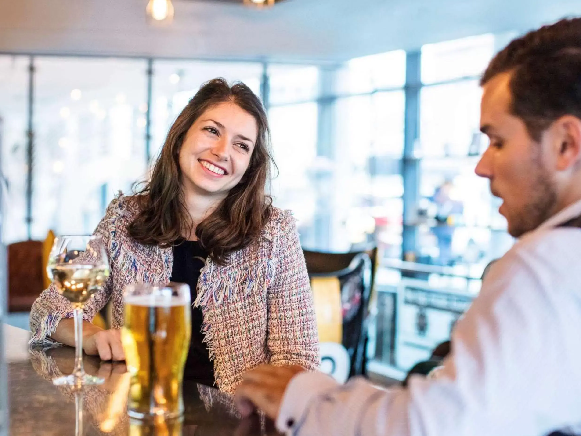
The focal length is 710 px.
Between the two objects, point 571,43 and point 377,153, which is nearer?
point 571,43

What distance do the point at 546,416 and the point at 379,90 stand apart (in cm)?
754

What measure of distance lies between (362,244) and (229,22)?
322 centimetres

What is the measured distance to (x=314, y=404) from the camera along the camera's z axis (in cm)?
83

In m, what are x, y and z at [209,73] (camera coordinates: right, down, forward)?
(-0.97, -1.74, 8.46)

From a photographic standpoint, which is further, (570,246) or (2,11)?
(2,11)

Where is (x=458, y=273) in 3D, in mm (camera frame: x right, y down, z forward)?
(1620, 535, 6785)

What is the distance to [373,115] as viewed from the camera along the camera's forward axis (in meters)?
8.25

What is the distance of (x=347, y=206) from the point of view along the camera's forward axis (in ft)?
28.6

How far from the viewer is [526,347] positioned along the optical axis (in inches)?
29.7

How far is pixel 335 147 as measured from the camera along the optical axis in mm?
8816

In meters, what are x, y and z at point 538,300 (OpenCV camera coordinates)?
(0.27, 0.09, 0.77)

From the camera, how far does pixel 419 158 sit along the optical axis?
25.1 feet

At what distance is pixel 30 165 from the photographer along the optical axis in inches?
313

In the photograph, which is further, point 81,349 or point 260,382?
point 81,349

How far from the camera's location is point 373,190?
819 cm

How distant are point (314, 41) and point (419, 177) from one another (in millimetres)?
1862

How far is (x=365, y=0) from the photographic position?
206 inches

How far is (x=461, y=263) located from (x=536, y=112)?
6267 millimetres

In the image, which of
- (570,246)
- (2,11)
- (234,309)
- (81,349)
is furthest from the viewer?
(2,11)

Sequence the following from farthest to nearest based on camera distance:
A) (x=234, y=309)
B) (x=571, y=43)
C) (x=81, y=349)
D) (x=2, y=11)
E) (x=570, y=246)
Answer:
(x=2, y=11), (x=234, y=309), (x=81, y=349), (x=571, y=43), (x=570, y=246)

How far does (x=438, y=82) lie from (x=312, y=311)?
609cm

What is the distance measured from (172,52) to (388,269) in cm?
330
